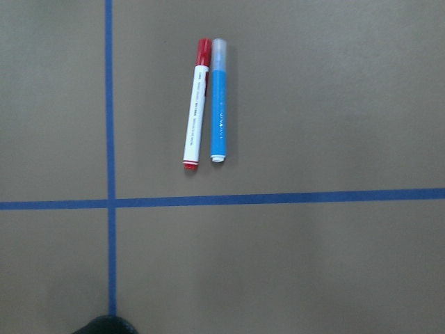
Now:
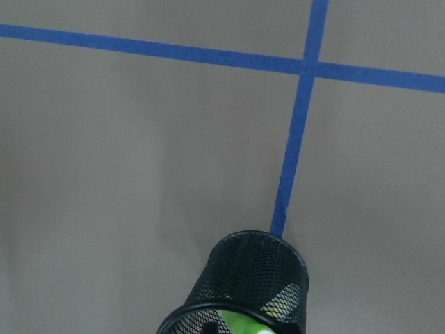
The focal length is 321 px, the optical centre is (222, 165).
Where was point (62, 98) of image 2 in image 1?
[8, 225]
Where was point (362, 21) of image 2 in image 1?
[162, 153]
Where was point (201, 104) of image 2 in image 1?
[87, 214]
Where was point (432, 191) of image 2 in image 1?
[224, 246]
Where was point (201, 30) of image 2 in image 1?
[83, 171]
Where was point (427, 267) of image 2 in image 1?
[237, 303]
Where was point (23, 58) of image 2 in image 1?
out of view
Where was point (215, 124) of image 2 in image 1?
[95, 226]
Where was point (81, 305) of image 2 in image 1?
out of view
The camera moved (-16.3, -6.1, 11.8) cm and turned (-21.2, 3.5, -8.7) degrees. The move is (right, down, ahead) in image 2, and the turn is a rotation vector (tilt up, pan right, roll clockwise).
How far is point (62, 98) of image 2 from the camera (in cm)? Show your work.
In image 1: (8, 225)
Lens distortion: small
Corrected for the turn = (8, 225) rotated by (21.2, -3.5, 8.7) degrees = (-24, 68)
Parallax in x = -24 - 62 = -86 px
Pixels from centre = -24 - 222 = -246 px
Depth = (focal length * move right - pixels from centre * move ahead) / parallax = (321 * (-16.3) - (-246) * 11.8) / (-86) = (-5232.3 - (-2902.8)) / (-86) = -2329.5 / (-86) = 27.1 cm
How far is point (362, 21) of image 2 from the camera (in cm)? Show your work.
In image 1: (162, 153)
Lens distortion: small
Corrected for the turn = (162, 153) rotated by (21.2, -3.5, 8.7) degrees = (147, 14)
Parallax in x = 147 - 362 = -215 px
Pixels from centre = 147 - 222 = -75 px
Depth = (focal length * move right - pixels from centre * move ahead) / parallax = (321 * (-16.3) - (-75) * 11.8) / (-215) = (-5232.3 - (-885)) / (-215) = -4347.3 / (-215) = 20.2 cm
